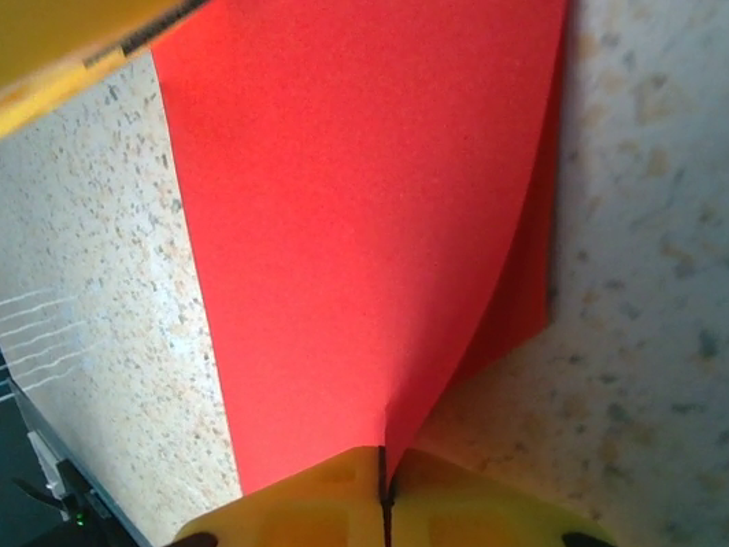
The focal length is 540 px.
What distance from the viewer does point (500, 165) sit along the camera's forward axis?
6.9 centimetres

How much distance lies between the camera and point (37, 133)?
8.61 inches

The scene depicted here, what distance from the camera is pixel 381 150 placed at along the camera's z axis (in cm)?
8.3

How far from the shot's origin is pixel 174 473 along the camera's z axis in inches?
9.42

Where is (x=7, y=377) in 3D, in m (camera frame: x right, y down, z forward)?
(-0.422, 0.123, 0.640)

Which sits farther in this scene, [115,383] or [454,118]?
[115,383]

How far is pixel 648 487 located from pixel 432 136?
55 mm

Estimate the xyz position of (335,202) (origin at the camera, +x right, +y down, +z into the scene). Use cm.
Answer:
(-0.5, -1.3, 9.6)

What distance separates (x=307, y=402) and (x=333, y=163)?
59mm

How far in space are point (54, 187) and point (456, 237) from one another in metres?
0.210

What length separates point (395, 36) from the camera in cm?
7.4

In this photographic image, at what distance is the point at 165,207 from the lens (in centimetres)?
15.1

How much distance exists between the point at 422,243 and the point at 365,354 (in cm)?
3.0

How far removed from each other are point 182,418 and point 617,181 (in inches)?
7.28

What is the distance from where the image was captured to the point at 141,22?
0.240 feet

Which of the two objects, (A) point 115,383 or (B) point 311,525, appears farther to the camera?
(A) point 115,383

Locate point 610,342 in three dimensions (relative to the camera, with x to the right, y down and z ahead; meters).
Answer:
(0.031, 0.009, 0.066)

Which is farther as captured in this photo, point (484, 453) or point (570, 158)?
point (484, 453)

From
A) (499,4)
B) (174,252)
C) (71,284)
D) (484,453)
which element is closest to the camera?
(499,4)

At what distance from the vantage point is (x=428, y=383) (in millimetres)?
92

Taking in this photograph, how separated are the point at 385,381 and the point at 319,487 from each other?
0.030 meters

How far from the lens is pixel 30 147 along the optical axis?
0.234 metres

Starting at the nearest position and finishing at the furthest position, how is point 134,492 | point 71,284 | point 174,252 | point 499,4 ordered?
point 499,4
point 174,252
point 71,284
point 134,492
